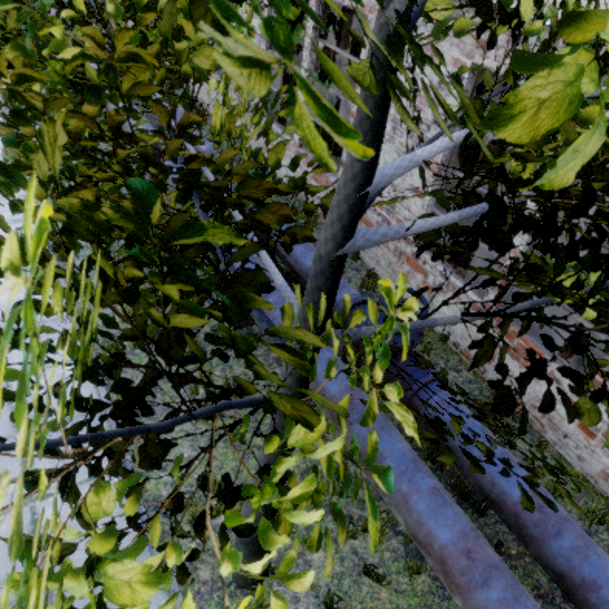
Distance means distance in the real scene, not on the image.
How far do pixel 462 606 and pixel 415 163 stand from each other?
4104 millimetres

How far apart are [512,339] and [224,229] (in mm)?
7120

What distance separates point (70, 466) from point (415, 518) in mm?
3936

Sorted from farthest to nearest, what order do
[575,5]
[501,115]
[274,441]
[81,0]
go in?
[81,0] → [575,5] → [274,441] → [501,115]

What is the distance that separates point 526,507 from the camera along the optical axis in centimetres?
200

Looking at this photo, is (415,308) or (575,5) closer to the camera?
(415,308)

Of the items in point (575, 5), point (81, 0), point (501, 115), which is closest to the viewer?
point (501, 115)

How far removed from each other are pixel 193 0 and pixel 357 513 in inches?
223

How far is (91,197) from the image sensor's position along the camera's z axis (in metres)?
2.78

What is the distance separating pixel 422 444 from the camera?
6907 millimetres

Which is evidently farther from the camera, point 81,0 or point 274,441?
point 81,0

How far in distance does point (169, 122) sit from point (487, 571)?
4481 mm

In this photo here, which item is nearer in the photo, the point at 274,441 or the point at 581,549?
the point at 274,441

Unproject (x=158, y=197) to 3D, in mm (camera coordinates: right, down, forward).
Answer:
(-337, -252, 1188)

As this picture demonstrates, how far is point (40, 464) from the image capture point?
612 centimetres

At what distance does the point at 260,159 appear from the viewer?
126 inches

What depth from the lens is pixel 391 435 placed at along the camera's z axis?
5.43m

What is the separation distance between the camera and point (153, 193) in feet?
3.89

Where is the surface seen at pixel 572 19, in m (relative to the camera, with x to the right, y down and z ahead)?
(0.64, -0.68, 1.14)

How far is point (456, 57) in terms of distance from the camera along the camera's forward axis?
7093mm

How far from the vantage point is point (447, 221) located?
255cm

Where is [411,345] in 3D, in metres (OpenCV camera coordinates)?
(1.40, 0.52, 6.26)

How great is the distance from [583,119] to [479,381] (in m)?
6.59
